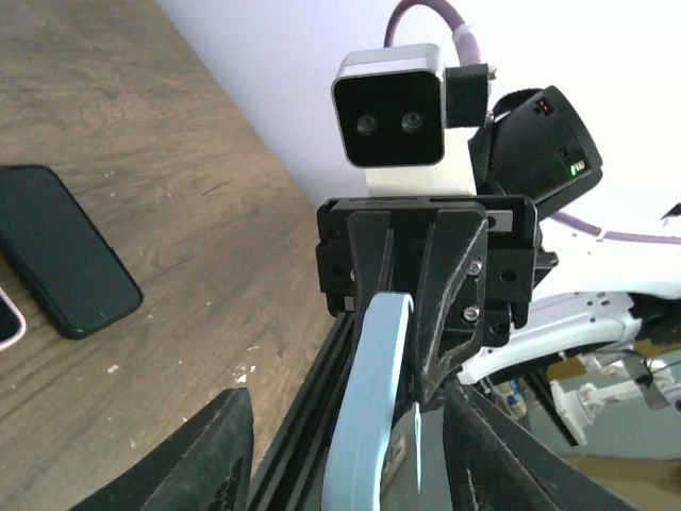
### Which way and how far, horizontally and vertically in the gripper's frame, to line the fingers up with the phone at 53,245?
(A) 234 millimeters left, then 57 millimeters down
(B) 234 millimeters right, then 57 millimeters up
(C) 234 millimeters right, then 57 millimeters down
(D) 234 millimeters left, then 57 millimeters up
A

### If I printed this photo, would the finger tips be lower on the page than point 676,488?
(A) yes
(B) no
B

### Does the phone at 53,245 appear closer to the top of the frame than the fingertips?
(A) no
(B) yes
B

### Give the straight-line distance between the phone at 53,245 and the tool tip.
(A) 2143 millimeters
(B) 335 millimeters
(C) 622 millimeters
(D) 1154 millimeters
B

